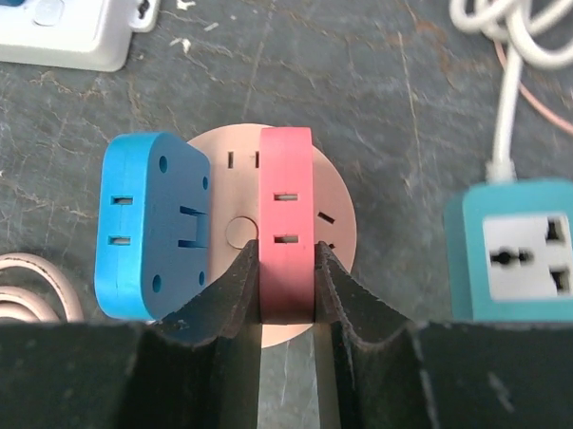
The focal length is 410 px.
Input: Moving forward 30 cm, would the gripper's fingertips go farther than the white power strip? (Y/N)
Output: Y
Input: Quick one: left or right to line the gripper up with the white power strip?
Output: left
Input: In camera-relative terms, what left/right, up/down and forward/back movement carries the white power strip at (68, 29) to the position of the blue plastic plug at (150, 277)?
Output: 6.7 cm to the right, then 11.1 cm down, then 7.4 cm back
